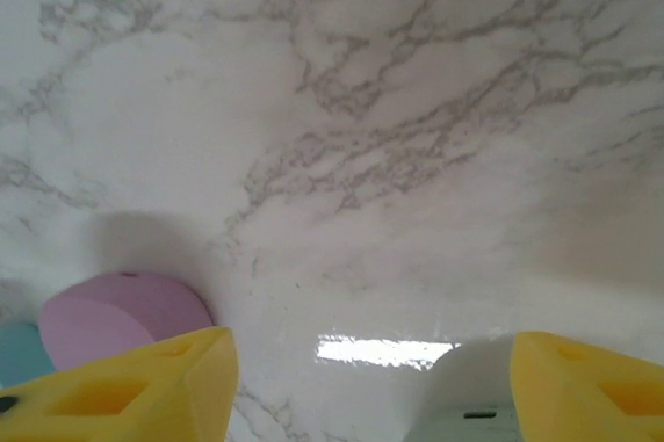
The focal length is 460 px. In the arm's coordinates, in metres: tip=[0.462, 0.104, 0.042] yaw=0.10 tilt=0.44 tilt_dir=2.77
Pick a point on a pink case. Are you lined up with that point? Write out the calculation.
Pink case: at (122, 314)
Spot straight below the gripper: (417, 284)
Offset right in the image ≈ -0.083 m
Offset up in the image ≈ -0.016 m
Image right, in the arm's axes = (cos(yaw), sin(yaw)) = (cos(0.10), sin(0.10)) = (0.995, 0.100)
Image up, in the arm's axes = (-sin(yaw), cos(yaw)) = (-0.100, 0.995)
Move = offset right * image right + offset up * image up = -0.083 * (0.995, 0.100) + (-0.016) * (-0.100, 0.995) = (-0.081, -0.024) m
New position = tip + move = (0.462, 0.104) + (-0.081, -0.024) = (0.381, 0.080) m
Distance to move = sqrt((-0.081)^2 + (-0.024)^2) = 0.084 m
Lined up (within 0.02 m)? 0.084 >= 0.02, so no
